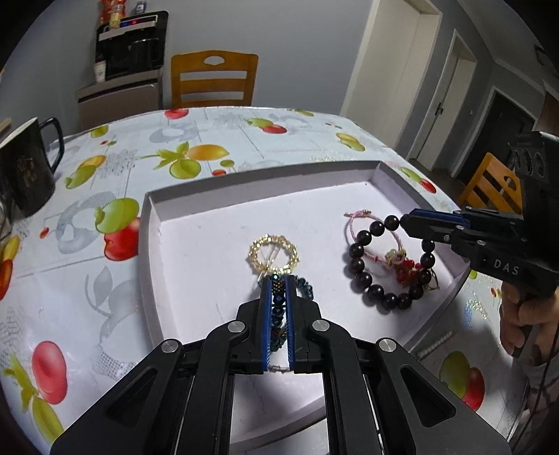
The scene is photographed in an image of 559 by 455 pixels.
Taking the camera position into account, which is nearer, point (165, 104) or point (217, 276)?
point (217, 276)

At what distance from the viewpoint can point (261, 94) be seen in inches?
46.26

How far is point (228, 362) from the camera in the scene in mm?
60

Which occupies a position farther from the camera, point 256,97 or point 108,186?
point 256,97

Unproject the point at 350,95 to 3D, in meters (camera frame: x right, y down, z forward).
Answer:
(0.558, -1.040, 1.409)

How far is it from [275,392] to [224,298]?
7.4 centimetres

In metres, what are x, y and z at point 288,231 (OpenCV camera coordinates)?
(0.009, 0.003, 0.199)

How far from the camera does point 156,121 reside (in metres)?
0.344

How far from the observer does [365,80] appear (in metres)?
1.362

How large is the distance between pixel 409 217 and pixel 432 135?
11.431ft

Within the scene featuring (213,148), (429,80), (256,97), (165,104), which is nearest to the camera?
(213,148)

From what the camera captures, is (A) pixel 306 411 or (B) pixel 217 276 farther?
(B) pixel 217 276

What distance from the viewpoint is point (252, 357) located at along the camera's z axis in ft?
0.216

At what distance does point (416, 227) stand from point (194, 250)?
185mm

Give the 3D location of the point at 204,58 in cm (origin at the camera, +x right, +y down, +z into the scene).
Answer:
(-34.3, -77.9, 72.2)

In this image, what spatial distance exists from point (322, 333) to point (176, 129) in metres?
0.391

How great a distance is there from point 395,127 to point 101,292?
8.101ft

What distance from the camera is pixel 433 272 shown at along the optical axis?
191 millimetres

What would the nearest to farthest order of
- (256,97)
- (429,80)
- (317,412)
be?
(317,412)
(256,97)
(429,80)

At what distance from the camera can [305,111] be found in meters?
0.515

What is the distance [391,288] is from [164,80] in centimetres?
130.0

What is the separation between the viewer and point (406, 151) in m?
2.172

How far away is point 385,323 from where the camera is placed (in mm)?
148
